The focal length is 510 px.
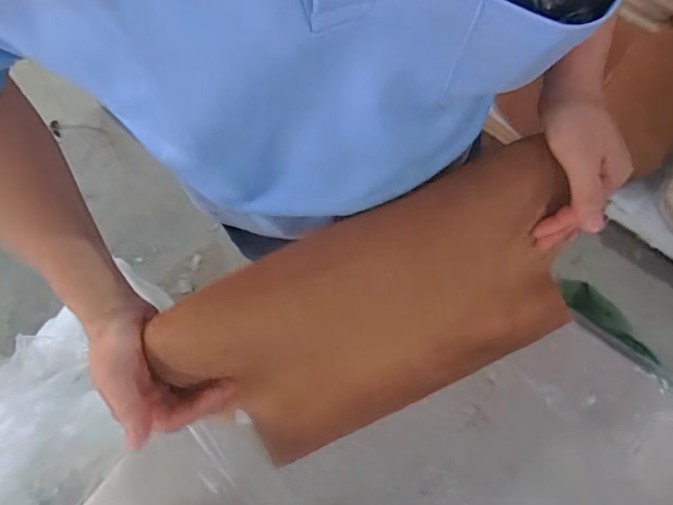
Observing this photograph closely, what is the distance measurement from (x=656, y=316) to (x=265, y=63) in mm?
1450

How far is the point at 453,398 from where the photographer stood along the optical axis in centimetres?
55.2

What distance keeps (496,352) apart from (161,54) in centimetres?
45.4

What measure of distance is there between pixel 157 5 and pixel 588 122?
13.68 inches

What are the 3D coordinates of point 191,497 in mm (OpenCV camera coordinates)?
(-147, 250, 533)

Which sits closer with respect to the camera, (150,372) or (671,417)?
(150,372)

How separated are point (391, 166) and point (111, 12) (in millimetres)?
216

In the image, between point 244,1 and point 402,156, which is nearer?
point 244,1

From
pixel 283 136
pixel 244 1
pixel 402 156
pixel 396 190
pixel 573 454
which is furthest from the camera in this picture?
pixel 573 454

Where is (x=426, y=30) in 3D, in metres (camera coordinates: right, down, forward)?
(0.044, -0.109, 0.248)

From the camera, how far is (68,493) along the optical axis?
772mm

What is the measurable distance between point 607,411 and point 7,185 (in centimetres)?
59.3

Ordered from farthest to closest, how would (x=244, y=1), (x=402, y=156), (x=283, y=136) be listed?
1. (x=402, y=156)
2. (x=283, y=136)
3. (x=244, y=1)

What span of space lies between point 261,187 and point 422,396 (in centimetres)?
30.7

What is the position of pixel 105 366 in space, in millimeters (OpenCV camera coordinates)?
(-184, 91, 418)

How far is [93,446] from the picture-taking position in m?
0.858

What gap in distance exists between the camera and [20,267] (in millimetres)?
1449

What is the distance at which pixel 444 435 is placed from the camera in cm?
54.1

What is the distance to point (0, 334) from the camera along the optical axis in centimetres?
140.5

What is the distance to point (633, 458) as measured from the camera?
1.691ft

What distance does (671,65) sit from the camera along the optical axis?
132.2cm

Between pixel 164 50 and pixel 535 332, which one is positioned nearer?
pixel 164 50

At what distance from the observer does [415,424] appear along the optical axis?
54.5 centimetres
